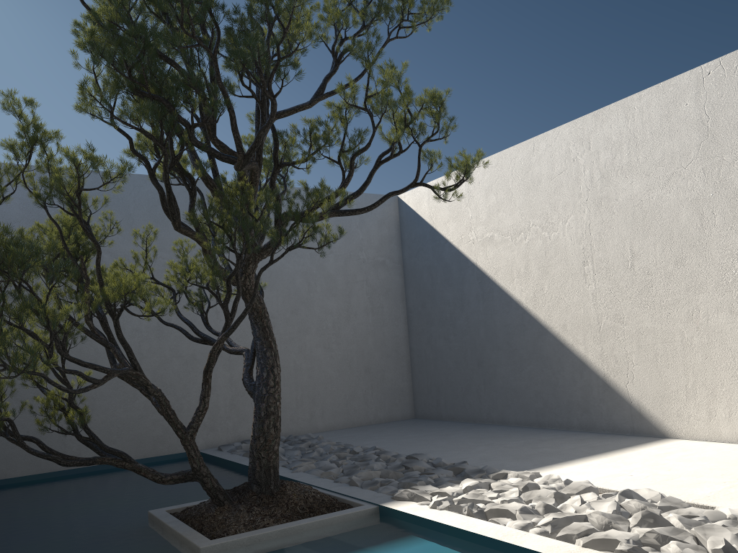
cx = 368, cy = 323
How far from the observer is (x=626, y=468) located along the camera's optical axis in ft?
13.1

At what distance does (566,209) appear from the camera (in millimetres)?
5726

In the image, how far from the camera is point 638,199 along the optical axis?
5.13 meters

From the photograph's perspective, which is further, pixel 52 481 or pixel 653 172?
pixel 52 481

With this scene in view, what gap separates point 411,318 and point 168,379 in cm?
297

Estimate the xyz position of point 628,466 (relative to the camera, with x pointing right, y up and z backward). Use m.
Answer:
(1.64, -0.91, -4.03)

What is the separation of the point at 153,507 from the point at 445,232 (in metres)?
4.38

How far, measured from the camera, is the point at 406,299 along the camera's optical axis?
25.7ft

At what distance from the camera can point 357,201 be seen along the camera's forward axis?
7.58m

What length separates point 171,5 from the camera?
2.36 m

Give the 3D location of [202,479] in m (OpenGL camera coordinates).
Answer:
(-0.88, -0.83, -3.38)

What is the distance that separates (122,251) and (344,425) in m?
3.01

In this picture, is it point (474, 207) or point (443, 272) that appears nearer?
point (474, 207)

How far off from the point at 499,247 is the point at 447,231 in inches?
33.6

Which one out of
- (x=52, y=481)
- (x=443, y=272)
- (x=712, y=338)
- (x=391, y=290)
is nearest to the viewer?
(x=712, y=338)

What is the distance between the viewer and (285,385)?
271 inches

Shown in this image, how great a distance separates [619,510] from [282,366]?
4.48 meters

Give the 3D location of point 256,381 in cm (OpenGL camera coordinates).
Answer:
(-64, -34, -363)

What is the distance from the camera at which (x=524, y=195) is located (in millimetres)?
6147

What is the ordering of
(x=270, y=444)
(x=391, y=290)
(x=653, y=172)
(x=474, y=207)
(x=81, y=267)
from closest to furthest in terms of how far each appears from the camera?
(x=81, y=267)
(x=270, y=444)
(x=653, y=172)
(x=474, y=207)
(x=391, y=290)

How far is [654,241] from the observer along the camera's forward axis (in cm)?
503

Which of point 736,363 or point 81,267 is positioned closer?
point 81,267

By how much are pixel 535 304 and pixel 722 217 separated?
1.88 metres
